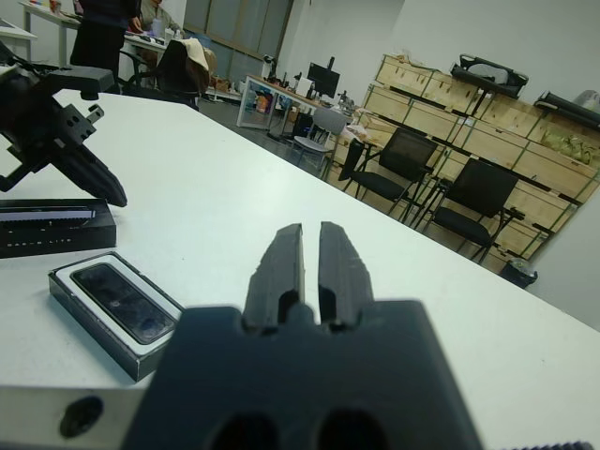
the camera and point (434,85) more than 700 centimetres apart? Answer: No.
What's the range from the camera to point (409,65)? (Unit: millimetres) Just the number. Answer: 2990
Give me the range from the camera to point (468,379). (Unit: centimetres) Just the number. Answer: 29
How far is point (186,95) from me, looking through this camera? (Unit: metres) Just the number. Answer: 2.31
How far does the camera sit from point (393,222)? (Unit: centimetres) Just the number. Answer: 63
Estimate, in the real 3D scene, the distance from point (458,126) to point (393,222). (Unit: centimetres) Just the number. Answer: 271
